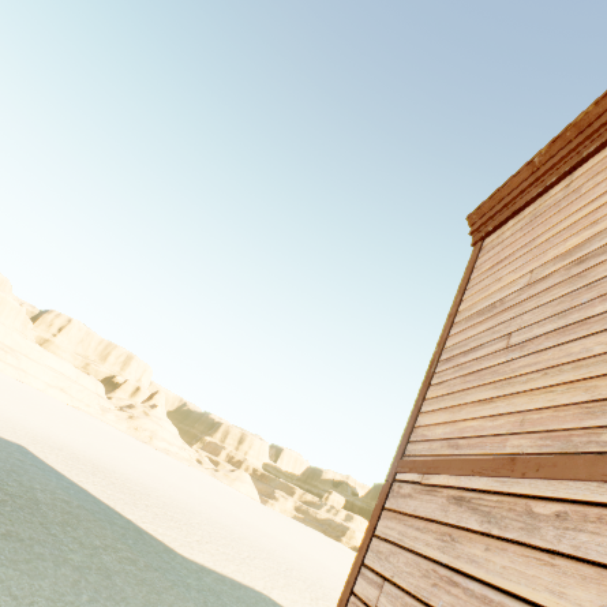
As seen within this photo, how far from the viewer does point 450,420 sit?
393 cm

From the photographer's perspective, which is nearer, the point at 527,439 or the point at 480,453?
the point at 527,439

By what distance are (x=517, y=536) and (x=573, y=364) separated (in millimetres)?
1139

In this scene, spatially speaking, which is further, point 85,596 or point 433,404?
point 85,596

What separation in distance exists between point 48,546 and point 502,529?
9105 millimetres

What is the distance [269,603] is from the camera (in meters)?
12.8

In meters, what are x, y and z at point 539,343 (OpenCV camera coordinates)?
(1.77, 0.32, 3.34)

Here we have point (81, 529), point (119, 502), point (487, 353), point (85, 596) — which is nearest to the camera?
point (487, 353)

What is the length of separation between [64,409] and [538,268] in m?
77.8

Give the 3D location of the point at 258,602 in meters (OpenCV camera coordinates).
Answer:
(-1.34, 8.89, 12.27)

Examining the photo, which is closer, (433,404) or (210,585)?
(433,404)

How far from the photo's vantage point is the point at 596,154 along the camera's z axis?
4.12 meters

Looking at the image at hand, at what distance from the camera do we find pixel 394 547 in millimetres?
3628

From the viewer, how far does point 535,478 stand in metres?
2.60

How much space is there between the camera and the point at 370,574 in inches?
148

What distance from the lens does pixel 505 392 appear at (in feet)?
11.1

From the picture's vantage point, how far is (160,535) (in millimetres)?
14290

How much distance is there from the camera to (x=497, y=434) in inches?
126

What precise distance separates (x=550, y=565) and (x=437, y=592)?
0.96 meters

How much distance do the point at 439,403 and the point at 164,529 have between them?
49.2ft

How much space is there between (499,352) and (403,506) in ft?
5.32

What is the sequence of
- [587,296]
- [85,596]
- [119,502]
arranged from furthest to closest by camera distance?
[119,502] → [85,596] → [587,296]

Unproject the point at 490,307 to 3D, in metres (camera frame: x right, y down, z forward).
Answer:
(1.85, 0.07, 4.43)
